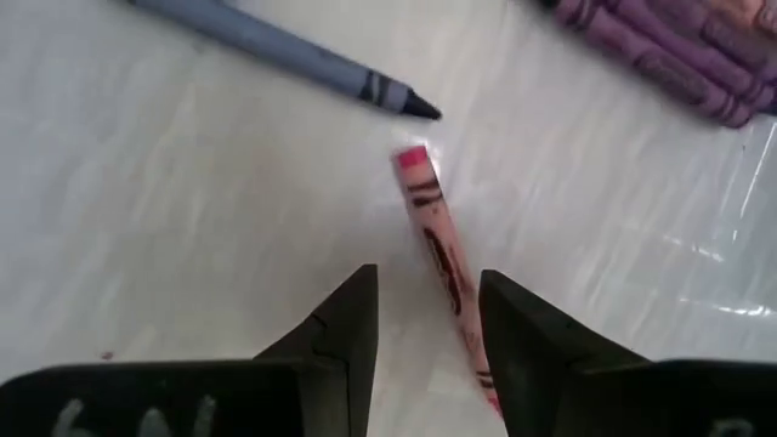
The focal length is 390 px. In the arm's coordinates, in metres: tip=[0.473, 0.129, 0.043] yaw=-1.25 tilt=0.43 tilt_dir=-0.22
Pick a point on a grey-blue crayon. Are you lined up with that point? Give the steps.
Grey-blue crayon: pixel (279, 51)
Where the gripper would land: (430, 286)
Gap right in the picture ≈ -0.040 m
Gap up in the picture ≈ 0.057 m
Picture right, in the arm's axes = (cos(yaw), sin(yaw)) = (cos(-1.25), sin(-1.25)) = (0.315, -0.949)
Picture up, in the arm's axes = (-sin(yaw), cos(yaw)) = (0.949, 0.315)
Move = gap right × picture right + gap up × picture up = -0.040 × (0.315, -0.949) + 0.057 × (0.949, 0.315) = (0.041, 0.056) m
Goal = tip + move = (0.473, 0.129) + (0.041, 0.056) = (0.514, 0.185) m
Distance to move = √(0.041² + 0.056²) = 0.069 m
Lined up (within 0.02 m)? 0.069 ≥ 0.02, so no
